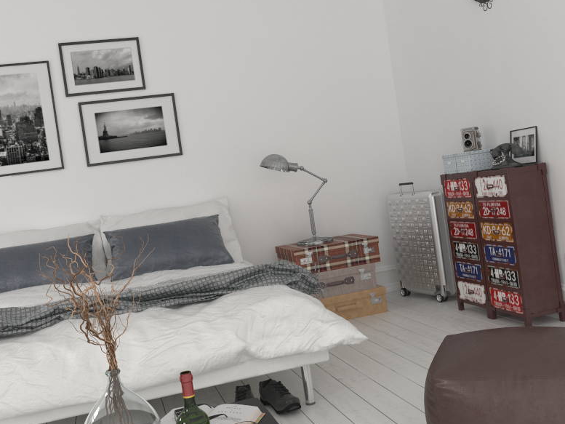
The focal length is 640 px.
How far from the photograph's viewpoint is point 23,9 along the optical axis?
4.70m

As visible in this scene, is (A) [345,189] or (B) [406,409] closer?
(B) [406,409]

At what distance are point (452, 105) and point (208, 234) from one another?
1.98m

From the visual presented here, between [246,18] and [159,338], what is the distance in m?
3.22

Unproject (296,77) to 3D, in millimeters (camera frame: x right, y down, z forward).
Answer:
(113, -1103, 5259)

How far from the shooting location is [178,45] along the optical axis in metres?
5.00

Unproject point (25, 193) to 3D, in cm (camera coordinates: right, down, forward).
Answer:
(-189, -13, 471)

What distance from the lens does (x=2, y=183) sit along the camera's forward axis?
4.67m

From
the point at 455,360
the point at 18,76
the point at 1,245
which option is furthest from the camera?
the point at 18,76

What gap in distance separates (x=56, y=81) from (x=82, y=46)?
0.33 m

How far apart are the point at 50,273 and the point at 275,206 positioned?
186 cm

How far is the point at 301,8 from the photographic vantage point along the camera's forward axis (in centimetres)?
527

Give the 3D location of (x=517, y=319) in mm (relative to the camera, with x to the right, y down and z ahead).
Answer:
(1438, 658, 3987)

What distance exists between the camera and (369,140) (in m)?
5.43

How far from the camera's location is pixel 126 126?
4.89 meters

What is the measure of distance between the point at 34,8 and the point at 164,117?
1.23m

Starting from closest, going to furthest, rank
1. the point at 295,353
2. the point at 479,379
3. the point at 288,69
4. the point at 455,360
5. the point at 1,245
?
1. the point at 479,379
2. the point at 455,360
3. the point at 295,353
4. the point at 1,245
5. the point at 288,69

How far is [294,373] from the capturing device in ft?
11.5

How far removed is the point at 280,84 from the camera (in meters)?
5.23

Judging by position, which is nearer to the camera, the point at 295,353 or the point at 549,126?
the point at 295,353

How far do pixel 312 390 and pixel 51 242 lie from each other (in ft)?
7.37

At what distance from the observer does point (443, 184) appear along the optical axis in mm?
4396

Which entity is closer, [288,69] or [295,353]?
[295,353]
